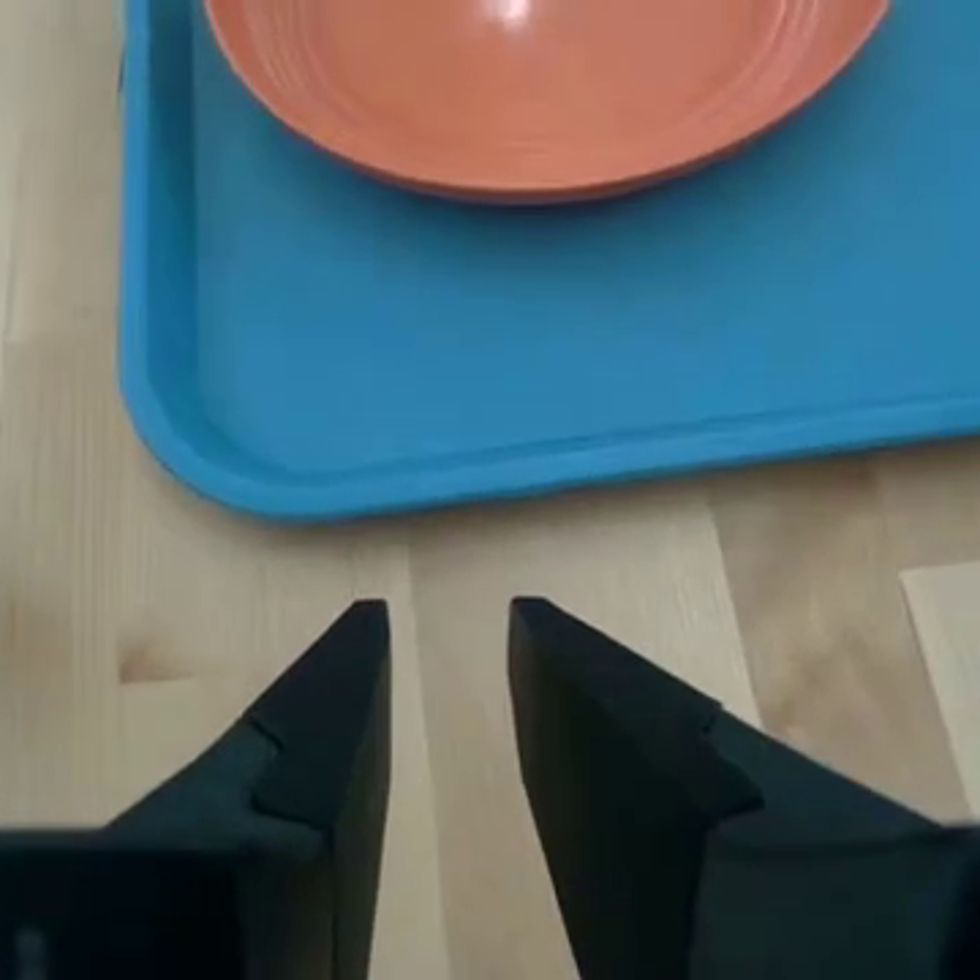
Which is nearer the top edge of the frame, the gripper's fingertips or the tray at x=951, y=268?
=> the tray at x=951, y=268
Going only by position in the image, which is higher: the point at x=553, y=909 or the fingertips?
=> the fingertips
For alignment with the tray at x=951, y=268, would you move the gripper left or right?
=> right
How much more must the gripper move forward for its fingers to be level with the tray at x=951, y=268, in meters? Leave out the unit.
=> 0.19
